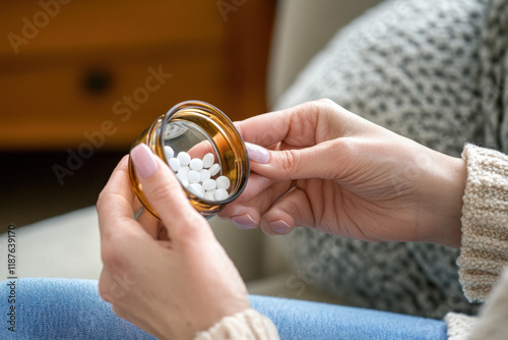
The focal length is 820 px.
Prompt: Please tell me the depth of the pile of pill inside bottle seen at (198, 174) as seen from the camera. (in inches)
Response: approx. 17in

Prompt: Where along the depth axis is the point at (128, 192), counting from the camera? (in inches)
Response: approx. 16in

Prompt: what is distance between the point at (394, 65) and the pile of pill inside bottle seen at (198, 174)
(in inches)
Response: approx. 8in

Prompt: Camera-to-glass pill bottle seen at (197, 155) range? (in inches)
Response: approx. 18in

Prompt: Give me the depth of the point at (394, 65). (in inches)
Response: approx. 22in

